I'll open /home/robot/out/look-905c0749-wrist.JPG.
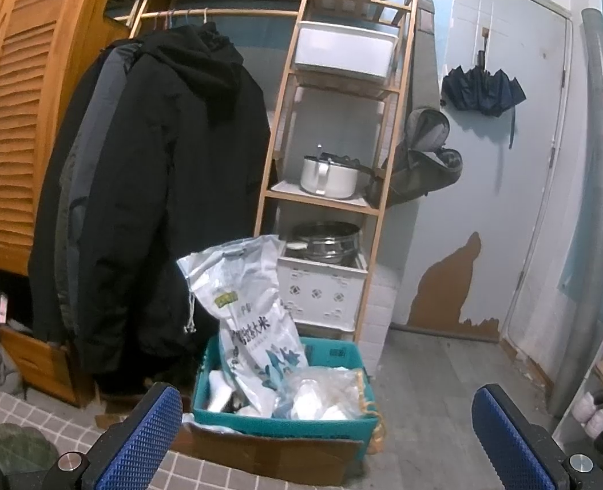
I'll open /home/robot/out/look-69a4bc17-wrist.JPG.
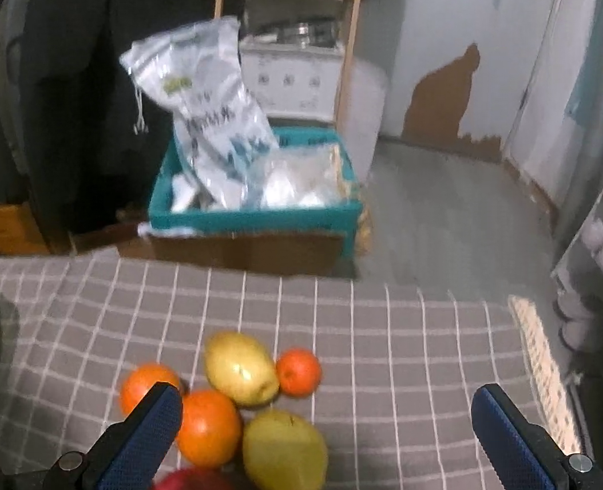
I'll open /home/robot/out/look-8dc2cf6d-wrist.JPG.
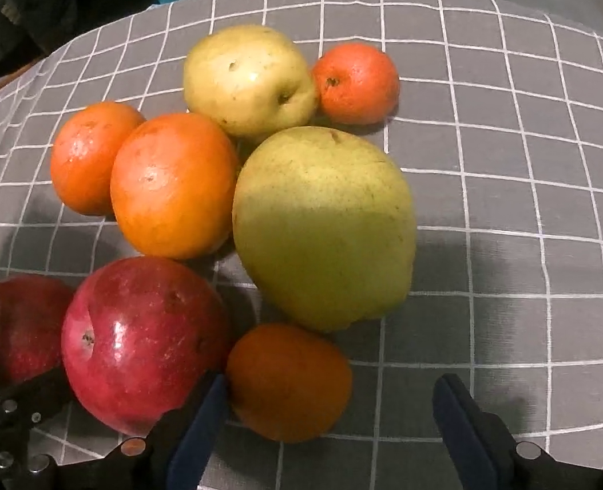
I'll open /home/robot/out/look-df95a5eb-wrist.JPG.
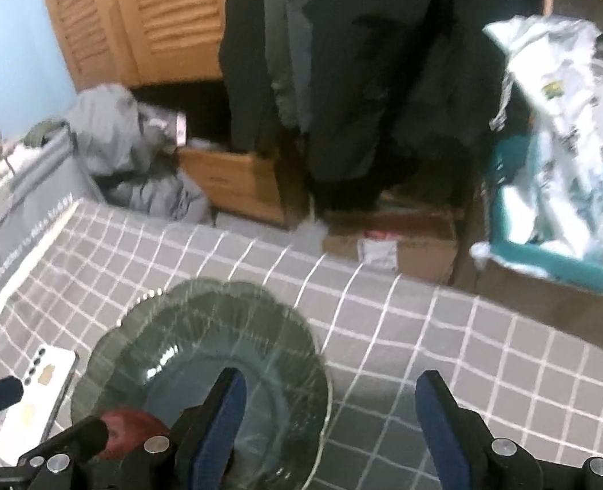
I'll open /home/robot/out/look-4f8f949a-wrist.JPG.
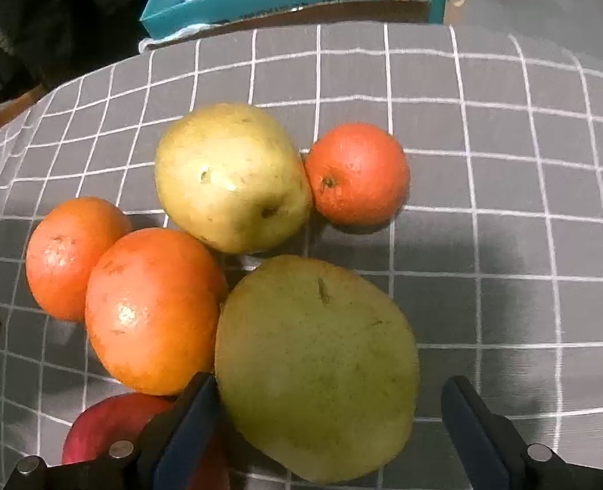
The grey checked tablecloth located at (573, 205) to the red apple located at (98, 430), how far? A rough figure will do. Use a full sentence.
The direct distance between the grey checked tablecloth located at (573, 205) and the red apple located at (98, 430) works out to 232 millimeters.

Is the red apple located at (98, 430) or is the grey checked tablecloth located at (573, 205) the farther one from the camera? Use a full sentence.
Of the red apple located at (98, 430) and the grey checked tablecloth located at (573, 205), the one with the larger depth is the grey checked tablecloth.

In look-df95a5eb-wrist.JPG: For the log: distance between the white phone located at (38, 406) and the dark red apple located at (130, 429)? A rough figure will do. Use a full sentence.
The Euclidean distance from the white phone located at (38, 406) to the dark red apple located at (130, 429) measures 179 millimeters.

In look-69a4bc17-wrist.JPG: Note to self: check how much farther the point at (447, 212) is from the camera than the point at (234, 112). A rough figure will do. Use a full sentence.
From the camera, the point at (447, 212) is more distant than the point at (234, 112) by 600 millimeters.

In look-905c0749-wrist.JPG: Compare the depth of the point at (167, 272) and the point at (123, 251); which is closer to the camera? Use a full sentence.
Between the point at (167, 272) and the point at (123, 251), the lens is nearest to the point at (123, 251).

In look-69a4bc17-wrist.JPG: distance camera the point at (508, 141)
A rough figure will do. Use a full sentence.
The camera sees the point at (508, 141) at a depth of 1574 millimeters.

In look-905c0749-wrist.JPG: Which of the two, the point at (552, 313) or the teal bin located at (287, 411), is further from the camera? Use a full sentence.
Between the point at (552, 313) and the teal bin located at (287, 411), the object deeper in the scene is the point at (552, 313).

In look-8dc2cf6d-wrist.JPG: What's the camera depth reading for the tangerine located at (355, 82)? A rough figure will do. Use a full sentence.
The tangerine located at (355, 82) is at a depth of 149 millimeters.

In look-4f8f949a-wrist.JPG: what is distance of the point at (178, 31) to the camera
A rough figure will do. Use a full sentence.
The point at (178, 31) is at a depth of 340 millimeters.

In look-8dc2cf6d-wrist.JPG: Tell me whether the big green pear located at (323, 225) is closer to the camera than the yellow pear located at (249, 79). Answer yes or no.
yes

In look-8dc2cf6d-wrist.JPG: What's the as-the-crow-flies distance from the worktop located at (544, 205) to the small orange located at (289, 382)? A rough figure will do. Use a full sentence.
In the real scene, the worktop located at (544, 205) and the small orange located at (289, 382) are separated by 152 millimeters, point to point.

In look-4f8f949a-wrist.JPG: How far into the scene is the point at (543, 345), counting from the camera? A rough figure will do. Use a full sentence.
The depth of the point at (543, 345) is 125 millimeters.

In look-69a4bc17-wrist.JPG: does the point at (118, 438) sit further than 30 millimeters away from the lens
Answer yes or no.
yes

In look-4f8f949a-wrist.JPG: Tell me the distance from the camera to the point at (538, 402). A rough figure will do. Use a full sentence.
The estimated depth of the point at (538, 402) from the camera is 116 millimeters.

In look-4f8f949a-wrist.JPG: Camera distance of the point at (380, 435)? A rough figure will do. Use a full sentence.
From the lens, the point at (380, 435) is about 87 millimeters away.

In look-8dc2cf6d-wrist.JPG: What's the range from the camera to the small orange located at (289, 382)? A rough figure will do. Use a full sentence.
The depth of the small orange located at (289, 382) is 105 millimeters.

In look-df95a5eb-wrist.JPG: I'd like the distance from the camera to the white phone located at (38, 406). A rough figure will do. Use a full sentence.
The distance between the camera and the white phone located at (38, 406) comes out to 284 millimeters.

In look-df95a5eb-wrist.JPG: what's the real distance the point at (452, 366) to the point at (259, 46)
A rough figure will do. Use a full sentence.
The actual distance between the point at (452, 366) and the point at (259, 46) is close to 518 millimeters.

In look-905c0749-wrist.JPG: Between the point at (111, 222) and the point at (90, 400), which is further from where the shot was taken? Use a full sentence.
Of the point at (90, 400) and the point at (111, 222), the one with the larger depth is the point at (90, 400).

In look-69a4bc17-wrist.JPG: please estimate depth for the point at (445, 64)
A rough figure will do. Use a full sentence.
As far as I can tell, the point at (445, 64) is 1362 millimeters from the camera.

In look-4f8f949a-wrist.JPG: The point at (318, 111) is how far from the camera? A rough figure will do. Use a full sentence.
The distance between the camera and the point at (318, 111) comes out to 186 millimeters.

